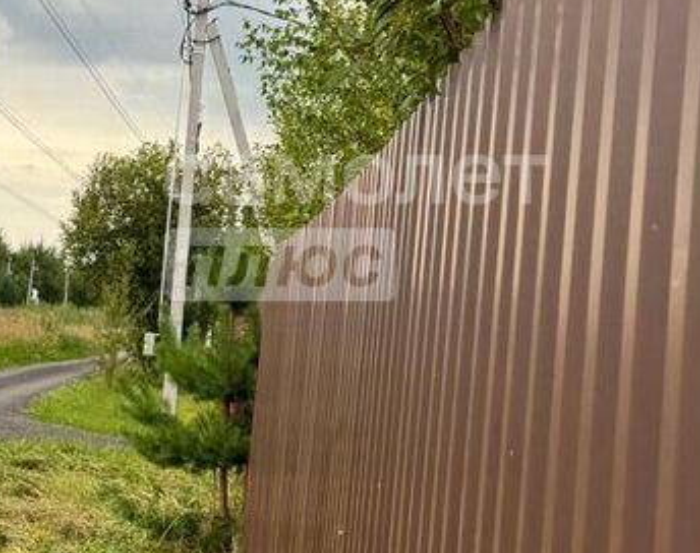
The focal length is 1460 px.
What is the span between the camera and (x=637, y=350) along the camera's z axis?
1.25 metres

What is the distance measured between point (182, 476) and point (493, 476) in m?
13.5

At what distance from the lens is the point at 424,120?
2820 mm

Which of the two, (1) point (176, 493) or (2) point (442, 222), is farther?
(1) point (176, 493)

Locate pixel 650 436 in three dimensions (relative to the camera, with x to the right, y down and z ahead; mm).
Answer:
(247, 131, 1204)

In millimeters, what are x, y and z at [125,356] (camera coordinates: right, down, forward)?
(-4379, 1561, 28431)

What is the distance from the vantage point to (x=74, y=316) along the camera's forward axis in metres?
68.1

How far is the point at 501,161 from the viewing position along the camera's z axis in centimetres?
205

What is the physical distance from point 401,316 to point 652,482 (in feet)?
5.47

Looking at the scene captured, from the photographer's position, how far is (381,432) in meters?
3.01

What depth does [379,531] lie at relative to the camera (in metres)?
2.92

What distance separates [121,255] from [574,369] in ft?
166

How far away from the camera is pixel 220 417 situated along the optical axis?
1135cm

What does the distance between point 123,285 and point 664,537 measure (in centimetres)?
4225

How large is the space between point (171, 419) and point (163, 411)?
0.20 metres

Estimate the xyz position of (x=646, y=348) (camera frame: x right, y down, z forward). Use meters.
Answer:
(0.25, 0.06, 1.23)

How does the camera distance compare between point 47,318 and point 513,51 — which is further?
point 47,318

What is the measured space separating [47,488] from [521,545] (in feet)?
42.0

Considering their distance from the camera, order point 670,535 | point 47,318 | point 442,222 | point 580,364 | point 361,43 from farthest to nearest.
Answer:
point 47,318
point 361,43
point 442,222
point 580,364
point 670,535

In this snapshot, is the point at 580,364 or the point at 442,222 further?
the point at 442,222

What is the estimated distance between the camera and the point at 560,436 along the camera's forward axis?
5.01ft

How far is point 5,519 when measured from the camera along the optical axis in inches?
468

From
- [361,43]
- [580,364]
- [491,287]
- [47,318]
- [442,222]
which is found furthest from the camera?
[47,318]
